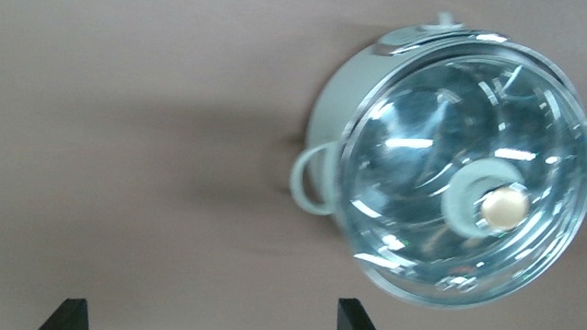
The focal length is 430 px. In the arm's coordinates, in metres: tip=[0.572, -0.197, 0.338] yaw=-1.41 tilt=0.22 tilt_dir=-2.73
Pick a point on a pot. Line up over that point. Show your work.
Pot: at (341, 115)
Where the gripper would land: (215, 114)
Offset right in the picture ≈ 0.117 m
Offset up in the picture ≈ 0.021 m
Picture right, in the arm's axes = (cos(yaw), sin(yaw)) = (cos(-1.41), sin(-1.41)) = (0.160, -0.987)
Picture up, in the arm's axes = (-sin(yaw), cos(yaw)) = (0.987, 0.160)
Move = offset right × picture right + offset up × picture up = 0.117 × (0.160, -0.987) + 0.021 × (0.987, 0.160) = (0.039, -0.112) m
Goal = tip + move = (0.572, -0.197) + (0.039, -0.112) = (0.611, -0.309) m
Length of the move = √(0.039² + (-0.112)²) = 0.119 m
Lined up before the move (within 0.02 m)? 0.119 ≥ 0.02, so no
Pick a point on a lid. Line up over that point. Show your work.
Lid: at (412, 177)
Where the gripper would land: (215, 114)
Offset right in the picture ≈ 0.222 m
Offset up in the picture ≈ -0.070 m
Picture right, in the arm's axes = (cos(yaw), sin(yaw)) = (cos(-1.41), sin(-1.41)) = (0.160, -0.987)
Picture up, in the arm's axes = (-sin(yaw), cos(yaw)) = (0.987, 0.160)
Move = offset right × picture right + offset up × picture up = 0.222 × (0.160, -0.987) + (-0.070) × (0.987, 0.160) = (-0.034, -0.230) m
Goal = tip + move = (0.572, -0.197) + (-0.034, -0.230) = (0.538, -0.427) m
Length of the move = √((-0.034)² + (-0.230)²) = 0.232 m
Lined up before the move (within 0.02 m)? 0.232 ≥ 0.02, so no
